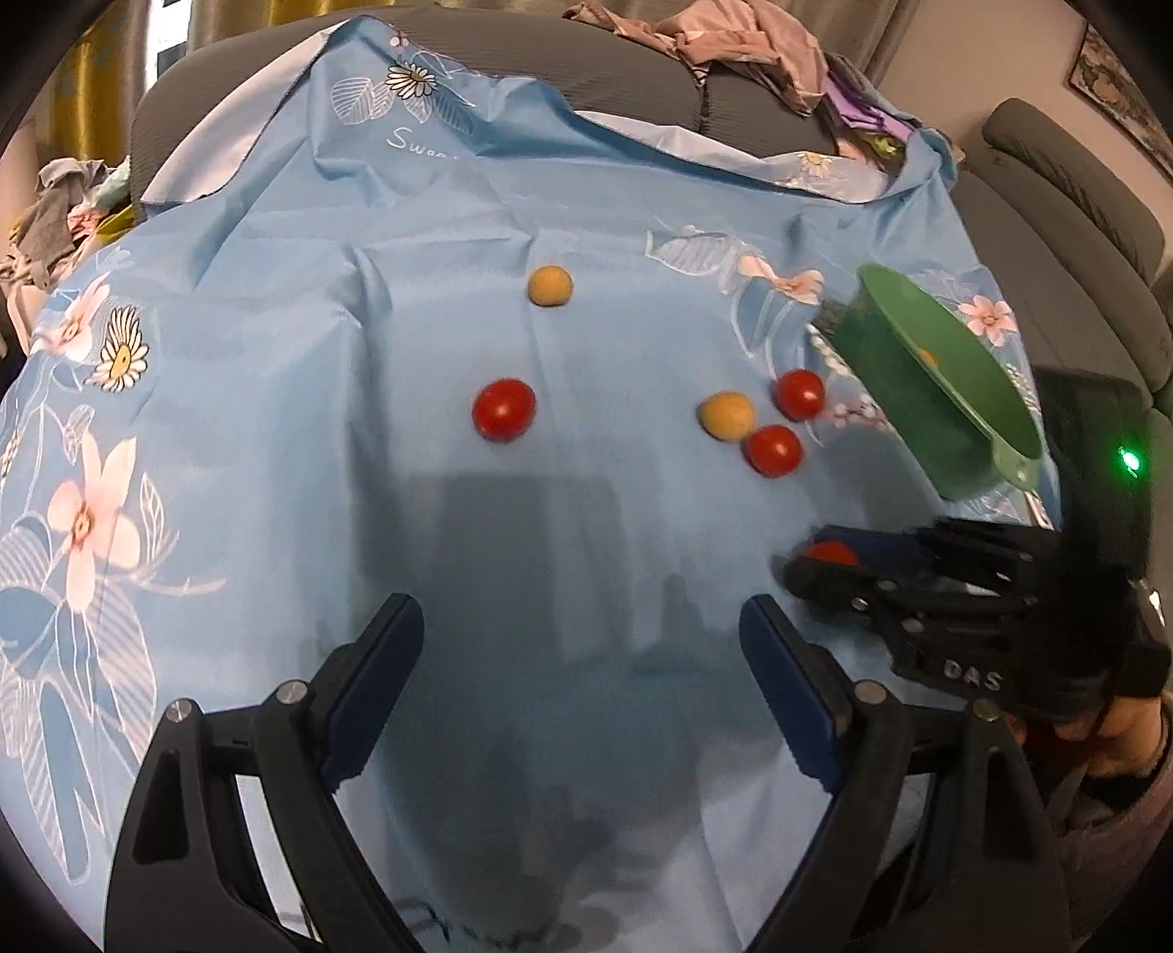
1. How much is the width of the dark red tomato @ (506, 405) in centimetres?
2.7cm
2. Which object lies further away from the lens, the dark red tomato @ (506, 405) or the yellow-green fruit @ (726, 415)?
the yellow-green fruit
3. The green bowl @ (951, 402) or the blue flowered cloth @ (242, 448), farther from camera?
the green bowl
